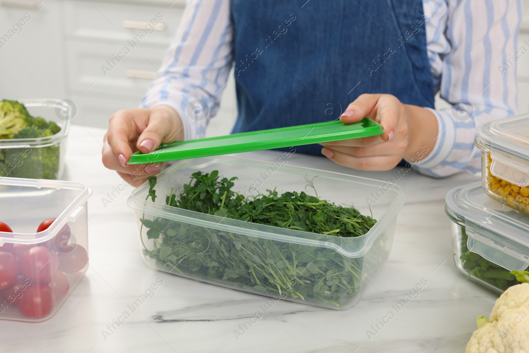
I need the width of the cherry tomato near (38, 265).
Approximately 0.03 metres
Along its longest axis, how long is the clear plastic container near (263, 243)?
Approximately 0.23 metres
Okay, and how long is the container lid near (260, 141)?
Approximately 0.24 metres
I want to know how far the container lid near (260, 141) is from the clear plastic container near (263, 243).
Approximately 0.10 metres
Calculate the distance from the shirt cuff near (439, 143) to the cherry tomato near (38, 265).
Approximately 0.48 metres
